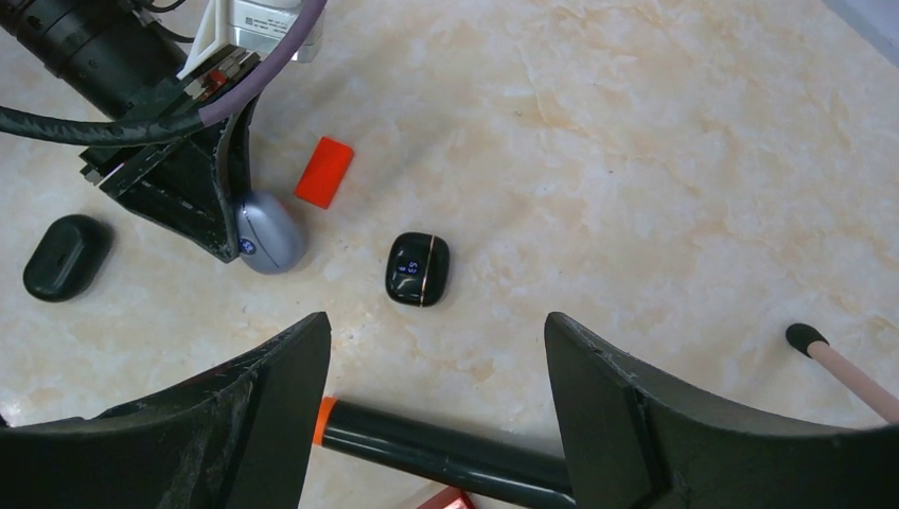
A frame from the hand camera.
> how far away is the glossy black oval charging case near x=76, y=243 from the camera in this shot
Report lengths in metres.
about 0.325m
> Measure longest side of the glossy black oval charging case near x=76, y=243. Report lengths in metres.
about 0.064m
